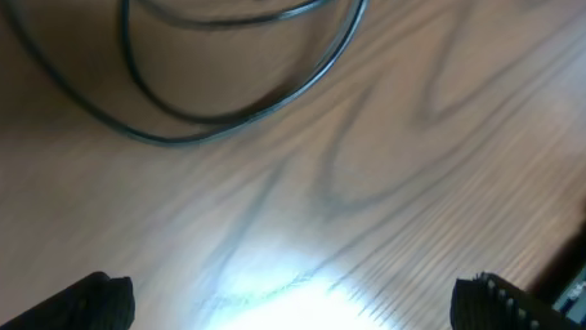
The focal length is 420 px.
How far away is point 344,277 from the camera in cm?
28.1

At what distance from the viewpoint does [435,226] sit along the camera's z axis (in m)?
0.301

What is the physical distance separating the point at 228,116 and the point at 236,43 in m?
0.048

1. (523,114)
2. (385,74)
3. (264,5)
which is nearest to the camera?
(264,5)

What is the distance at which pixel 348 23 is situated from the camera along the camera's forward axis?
28.9 centimetres

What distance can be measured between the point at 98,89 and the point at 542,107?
0.326 m

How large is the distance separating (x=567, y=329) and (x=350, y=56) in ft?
0.790

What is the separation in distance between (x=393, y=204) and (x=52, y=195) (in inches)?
8.44

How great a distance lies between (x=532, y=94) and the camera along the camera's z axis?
0.328m

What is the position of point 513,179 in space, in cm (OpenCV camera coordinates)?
(16.9, 1.1, 32.0)

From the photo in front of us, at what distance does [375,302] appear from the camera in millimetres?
287

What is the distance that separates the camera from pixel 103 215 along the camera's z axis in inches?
9.62

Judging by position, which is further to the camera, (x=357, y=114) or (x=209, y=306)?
(x=357, y=114)

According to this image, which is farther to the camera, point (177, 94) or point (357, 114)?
point (357, 114)

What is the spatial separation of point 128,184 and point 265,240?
9.0cm

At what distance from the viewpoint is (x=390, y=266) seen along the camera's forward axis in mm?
291

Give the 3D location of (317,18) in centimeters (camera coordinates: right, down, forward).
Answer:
(1.7, -10.0, 28.3)

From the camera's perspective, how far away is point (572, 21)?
0.342 m

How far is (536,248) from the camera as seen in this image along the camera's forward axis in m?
0.324

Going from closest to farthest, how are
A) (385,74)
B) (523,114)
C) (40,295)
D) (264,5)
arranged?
(40,295), (264,5), (385,74), (523,114)

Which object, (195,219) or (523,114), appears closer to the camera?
(195,219)

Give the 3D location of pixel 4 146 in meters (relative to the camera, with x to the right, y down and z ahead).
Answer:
(-0.161, -0.010, 0.232)

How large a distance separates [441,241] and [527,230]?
7.7 centimetres
